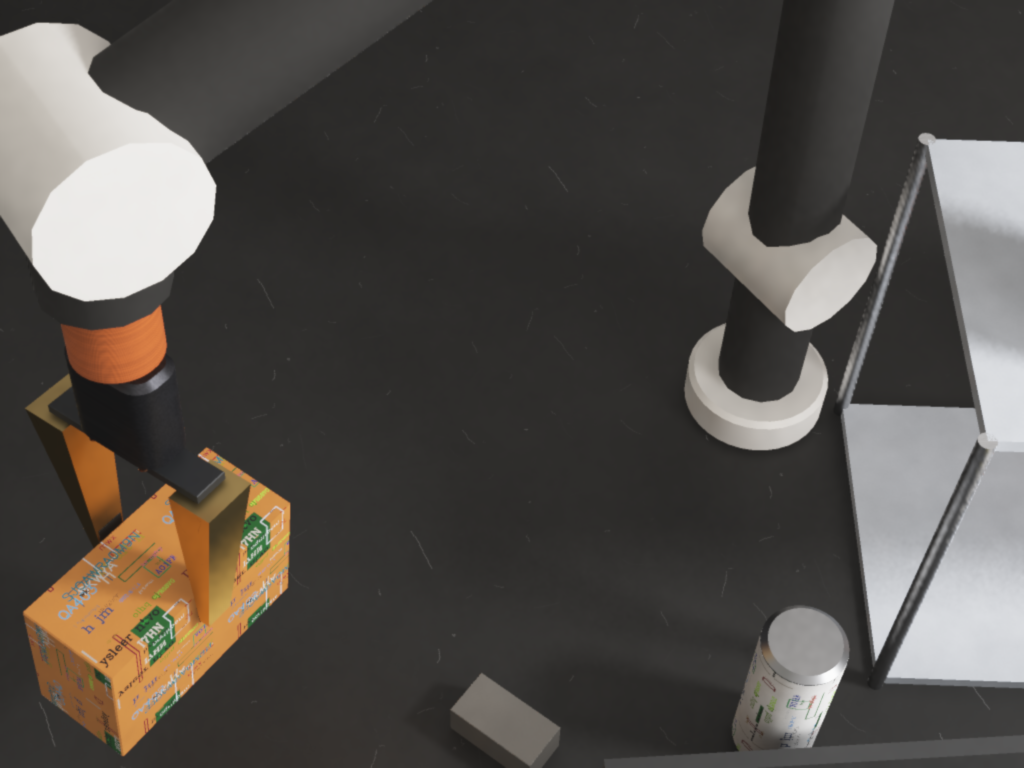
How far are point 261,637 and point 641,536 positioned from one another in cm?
28.1

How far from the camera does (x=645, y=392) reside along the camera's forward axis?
3.804 ft

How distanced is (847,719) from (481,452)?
12.96 inches

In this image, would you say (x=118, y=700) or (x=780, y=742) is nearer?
(x=118, y=700)

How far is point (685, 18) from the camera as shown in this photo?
4.723ft

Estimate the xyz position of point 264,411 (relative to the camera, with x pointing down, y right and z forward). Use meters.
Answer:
(0.021, -0.191, 1.143)

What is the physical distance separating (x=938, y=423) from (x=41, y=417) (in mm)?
678

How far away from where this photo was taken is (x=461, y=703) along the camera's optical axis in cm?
96.5

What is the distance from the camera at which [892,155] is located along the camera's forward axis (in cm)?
132.7

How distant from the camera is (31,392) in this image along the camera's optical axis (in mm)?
1150

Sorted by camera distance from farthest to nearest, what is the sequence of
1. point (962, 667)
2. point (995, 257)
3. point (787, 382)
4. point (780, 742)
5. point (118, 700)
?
point (787, 382)
point (962, 667)
point (780, 742)
point (995, 257)
point (118, 700)

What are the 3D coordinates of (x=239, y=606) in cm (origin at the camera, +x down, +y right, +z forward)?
(13.2, -16.2, 87.7)

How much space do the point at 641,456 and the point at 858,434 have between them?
167 millimetres

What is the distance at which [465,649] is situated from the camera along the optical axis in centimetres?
102.1

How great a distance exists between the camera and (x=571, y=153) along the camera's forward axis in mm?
1322

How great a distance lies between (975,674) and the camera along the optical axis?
39.58 inches

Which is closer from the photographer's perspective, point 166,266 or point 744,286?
point 166,266
